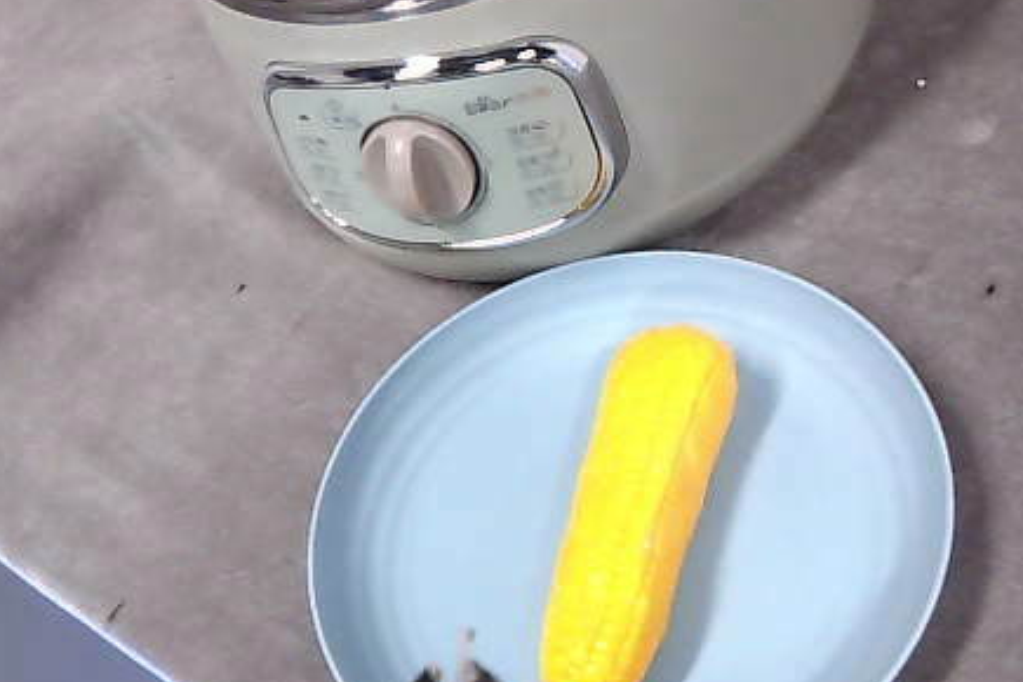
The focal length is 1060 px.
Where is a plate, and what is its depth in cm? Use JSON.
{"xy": [817, 563], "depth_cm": 32.0}
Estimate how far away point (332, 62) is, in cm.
33.6
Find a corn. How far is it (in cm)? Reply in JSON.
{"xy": [664, 410], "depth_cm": 32.3}
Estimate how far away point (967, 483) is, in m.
0.323
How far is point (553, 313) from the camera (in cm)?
39.3
